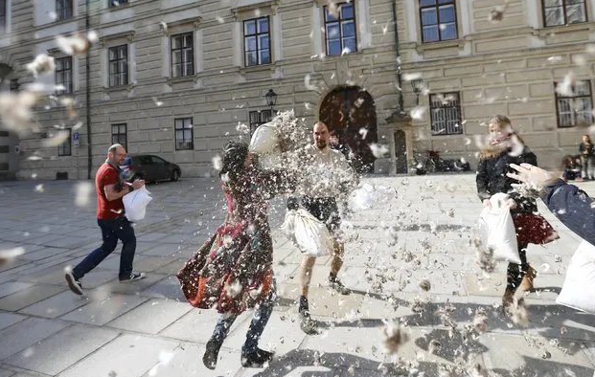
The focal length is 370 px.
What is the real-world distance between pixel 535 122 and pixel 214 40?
15.1 meters

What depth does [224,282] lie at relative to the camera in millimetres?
2644

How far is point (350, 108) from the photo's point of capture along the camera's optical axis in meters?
17.4

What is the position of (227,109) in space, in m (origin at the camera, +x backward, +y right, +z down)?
(-18.68, -3.55, -4.01)

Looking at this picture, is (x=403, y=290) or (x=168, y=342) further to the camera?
(x=403, y=290)

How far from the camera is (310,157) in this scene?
3823mm

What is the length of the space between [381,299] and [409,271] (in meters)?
0.99

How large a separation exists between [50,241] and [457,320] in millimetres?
7434

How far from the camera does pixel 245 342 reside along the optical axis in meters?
2.76

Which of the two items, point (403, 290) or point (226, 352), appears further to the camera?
point (403, 290)

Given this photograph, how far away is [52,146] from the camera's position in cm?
2351

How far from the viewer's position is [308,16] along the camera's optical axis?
17.1 metres

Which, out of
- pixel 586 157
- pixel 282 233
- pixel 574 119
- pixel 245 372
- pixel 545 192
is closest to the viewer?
pixel 545 192

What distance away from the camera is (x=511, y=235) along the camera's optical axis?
317 cm

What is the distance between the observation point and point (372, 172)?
54.6 ft

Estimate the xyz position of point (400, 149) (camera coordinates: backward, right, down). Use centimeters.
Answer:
(-1606, 445, -169)

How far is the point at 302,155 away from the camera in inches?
147

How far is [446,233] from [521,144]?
3203 millimetres

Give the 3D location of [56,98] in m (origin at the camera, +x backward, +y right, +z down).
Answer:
(-23.10, -15.21, -5.70)

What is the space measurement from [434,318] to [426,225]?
3.95 meters

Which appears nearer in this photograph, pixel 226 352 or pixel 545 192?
pixel 545 192

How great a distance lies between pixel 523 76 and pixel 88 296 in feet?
54.0

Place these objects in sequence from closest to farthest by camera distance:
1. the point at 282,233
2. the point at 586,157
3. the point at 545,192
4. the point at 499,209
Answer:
1. the point at 545,192
2. the point at 499,209
3. the point at 282,233
4. the point at 586,157
